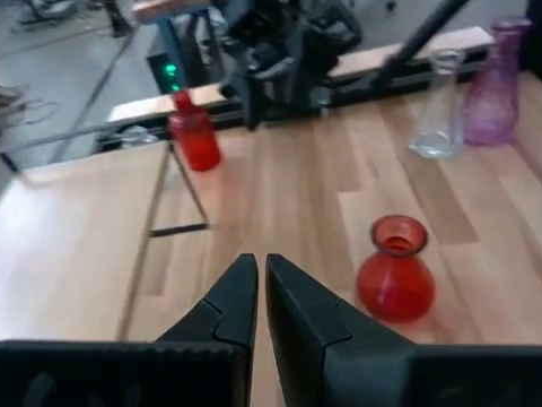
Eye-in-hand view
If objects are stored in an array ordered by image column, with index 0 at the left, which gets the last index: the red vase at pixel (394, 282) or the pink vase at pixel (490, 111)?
The pink vase.
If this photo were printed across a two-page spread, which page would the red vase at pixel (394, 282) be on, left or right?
Right.
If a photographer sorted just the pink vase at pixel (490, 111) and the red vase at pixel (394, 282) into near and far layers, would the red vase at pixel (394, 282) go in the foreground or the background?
The foreground.
